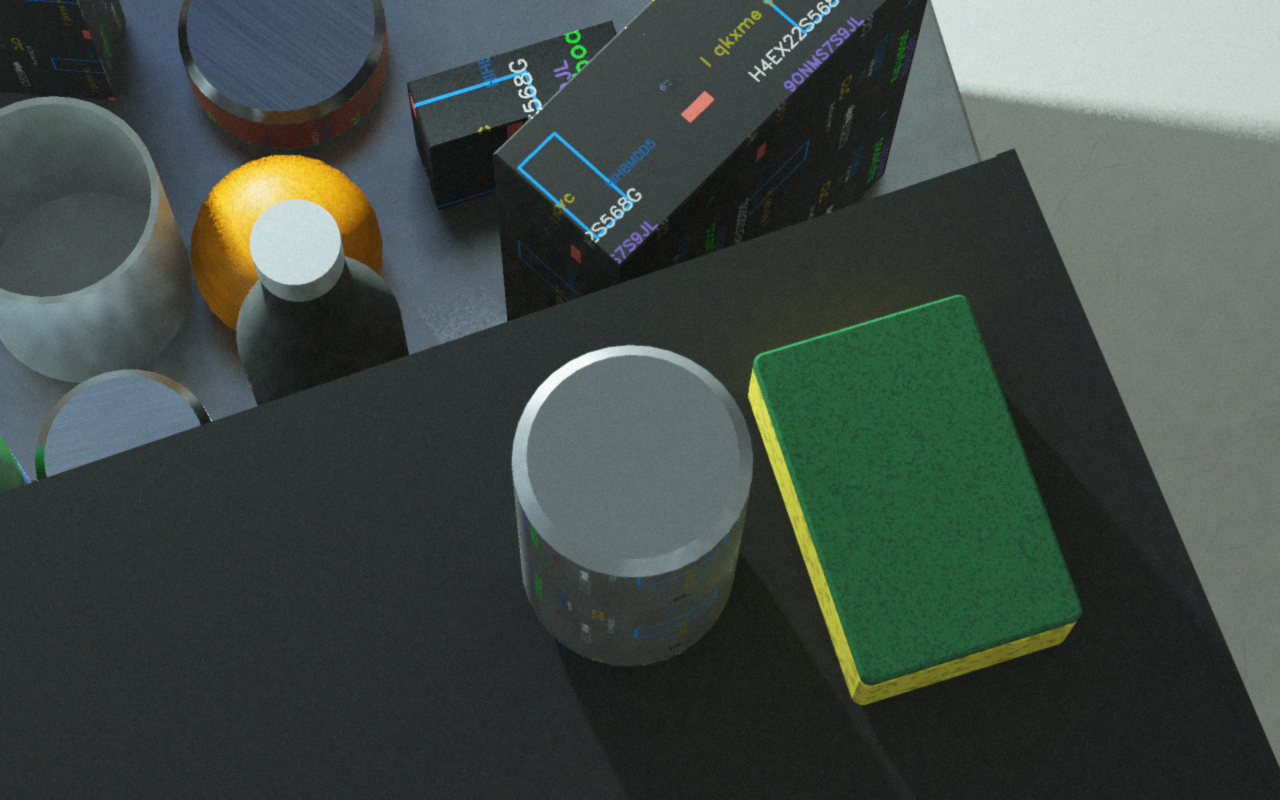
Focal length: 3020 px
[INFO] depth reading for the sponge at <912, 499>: 91 cm.
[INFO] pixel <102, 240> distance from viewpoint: 124 cm.
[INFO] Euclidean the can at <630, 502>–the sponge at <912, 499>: 12 cm.
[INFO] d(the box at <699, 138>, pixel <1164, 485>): 111 cm.
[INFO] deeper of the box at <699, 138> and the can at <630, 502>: The box.
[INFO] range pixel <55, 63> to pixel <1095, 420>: 49 cm.
